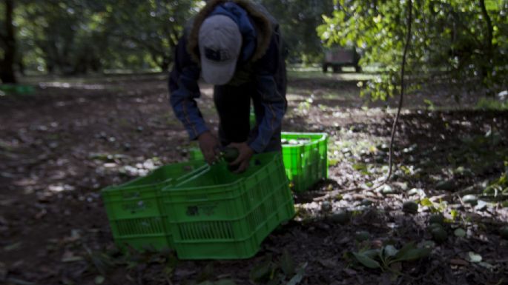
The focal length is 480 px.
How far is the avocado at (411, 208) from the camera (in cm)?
310.2
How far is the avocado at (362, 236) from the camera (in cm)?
267.4
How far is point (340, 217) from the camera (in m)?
2.971
